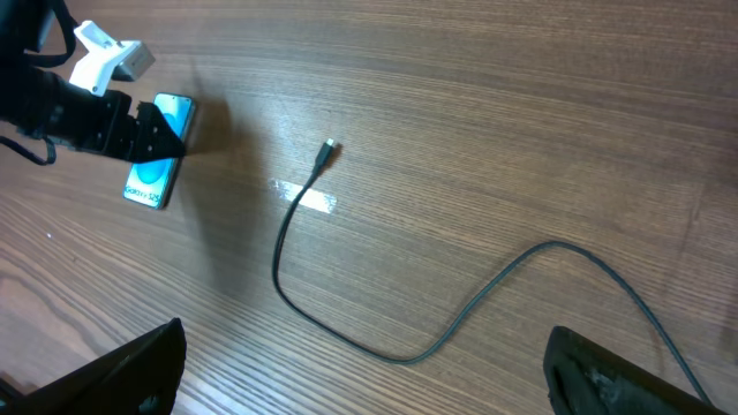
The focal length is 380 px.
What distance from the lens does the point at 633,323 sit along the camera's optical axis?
285 millimetres

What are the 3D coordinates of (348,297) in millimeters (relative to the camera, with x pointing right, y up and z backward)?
(-16, -89, -363)

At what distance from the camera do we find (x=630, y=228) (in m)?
0.296

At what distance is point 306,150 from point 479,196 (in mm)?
188

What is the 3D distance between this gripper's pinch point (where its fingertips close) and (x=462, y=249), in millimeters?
256

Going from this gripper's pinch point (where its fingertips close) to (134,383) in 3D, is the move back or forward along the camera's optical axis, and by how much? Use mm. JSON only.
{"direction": "back", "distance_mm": 20}

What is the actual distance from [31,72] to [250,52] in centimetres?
21.5

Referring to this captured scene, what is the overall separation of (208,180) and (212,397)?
24.0cm

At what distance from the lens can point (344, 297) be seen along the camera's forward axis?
14.35 inches

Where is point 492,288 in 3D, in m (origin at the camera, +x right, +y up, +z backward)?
(0.111, -0.071, -0.322)

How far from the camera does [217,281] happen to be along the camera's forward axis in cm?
41.6

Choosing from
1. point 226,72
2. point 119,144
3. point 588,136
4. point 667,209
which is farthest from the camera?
point 226,72

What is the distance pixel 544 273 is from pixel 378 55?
0.887 ft

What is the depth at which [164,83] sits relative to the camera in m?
0.499

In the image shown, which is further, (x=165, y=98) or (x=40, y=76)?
(x=165, y=98)

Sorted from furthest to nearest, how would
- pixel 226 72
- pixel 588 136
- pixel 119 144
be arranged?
pixel 226 72 > pixel 119 144 > pixel 588 136

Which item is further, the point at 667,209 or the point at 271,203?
the point at 271,203

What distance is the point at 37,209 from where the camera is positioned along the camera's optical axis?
54.1 cm

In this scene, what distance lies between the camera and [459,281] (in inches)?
13.07

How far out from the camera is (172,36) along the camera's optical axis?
510 mm

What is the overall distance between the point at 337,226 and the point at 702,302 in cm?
30.1

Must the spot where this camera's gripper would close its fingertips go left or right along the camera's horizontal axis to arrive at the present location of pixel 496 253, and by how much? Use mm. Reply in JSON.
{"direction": "right", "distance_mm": 115}

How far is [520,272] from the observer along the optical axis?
0.317 meters

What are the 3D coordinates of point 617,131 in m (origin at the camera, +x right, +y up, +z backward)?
(0.212, 0.063, -0.312)

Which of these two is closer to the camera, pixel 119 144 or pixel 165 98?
pixel 119 144

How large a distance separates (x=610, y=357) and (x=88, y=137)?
0.444 metres

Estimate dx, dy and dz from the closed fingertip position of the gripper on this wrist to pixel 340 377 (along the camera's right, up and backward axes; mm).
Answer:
(-23, -127, -258)
